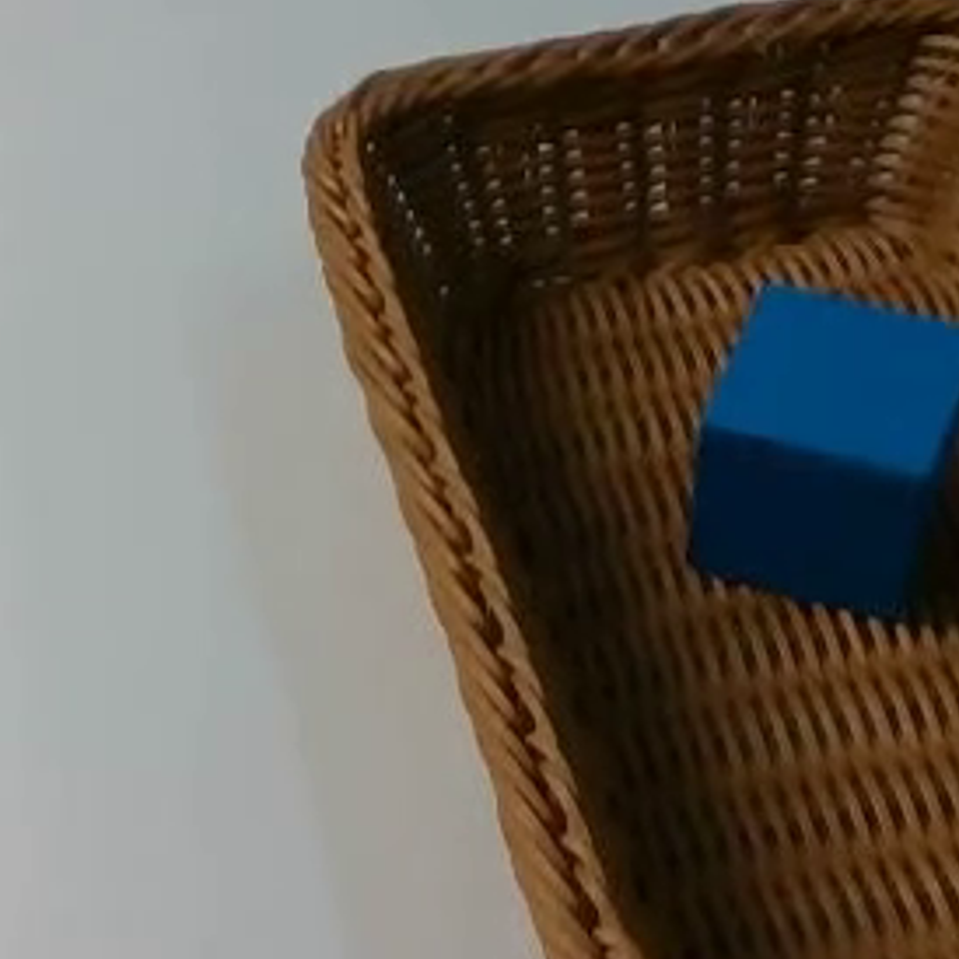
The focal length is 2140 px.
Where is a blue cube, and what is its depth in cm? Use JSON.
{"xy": [827, 442], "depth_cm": 46.9}
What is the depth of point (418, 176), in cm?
56.5
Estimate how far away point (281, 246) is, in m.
0.626
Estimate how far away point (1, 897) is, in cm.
48.2
